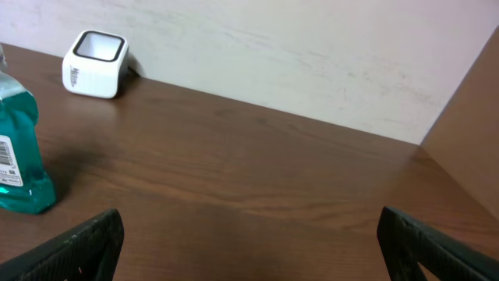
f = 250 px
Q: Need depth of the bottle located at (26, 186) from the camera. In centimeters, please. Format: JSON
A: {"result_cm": 22.3}
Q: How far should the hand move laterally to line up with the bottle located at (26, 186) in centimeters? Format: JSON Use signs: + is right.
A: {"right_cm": -19.7}
